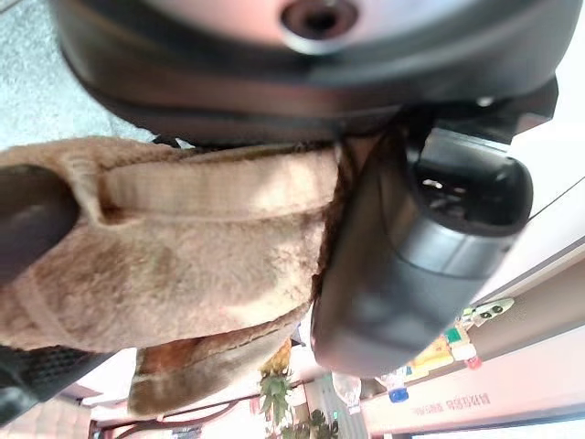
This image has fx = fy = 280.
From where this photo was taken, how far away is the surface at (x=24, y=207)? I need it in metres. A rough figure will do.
0.06m
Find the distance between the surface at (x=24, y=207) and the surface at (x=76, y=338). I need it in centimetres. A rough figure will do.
4cm
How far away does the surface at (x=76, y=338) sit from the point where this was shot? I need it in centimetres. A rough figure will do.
8cm
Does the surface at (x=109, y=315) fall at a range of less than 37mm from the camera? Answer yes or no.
no
